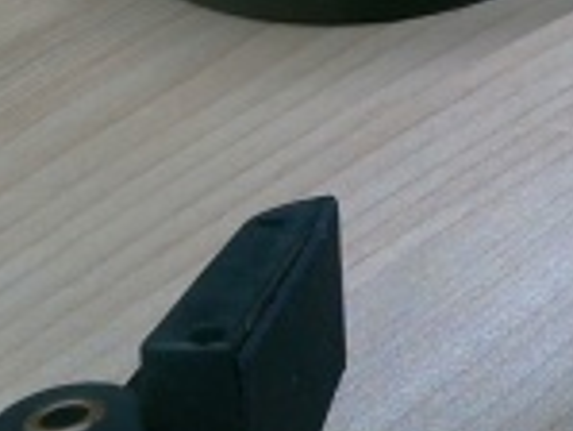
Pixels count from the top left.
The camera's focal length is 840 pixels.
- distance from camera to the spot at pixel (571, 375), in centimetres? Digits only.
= 13.0
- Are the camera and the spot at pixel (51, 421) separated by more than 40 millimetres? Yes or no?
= yes
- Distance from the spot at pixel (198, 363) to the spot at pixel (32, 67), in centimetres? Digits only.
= 14.6
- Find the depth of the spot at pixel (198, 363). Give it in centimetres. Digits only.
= 7.1
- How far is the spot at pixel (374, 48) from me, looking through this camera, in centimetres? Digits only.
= 18.5
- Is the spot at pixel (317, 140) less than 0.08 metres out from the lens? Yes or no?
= no
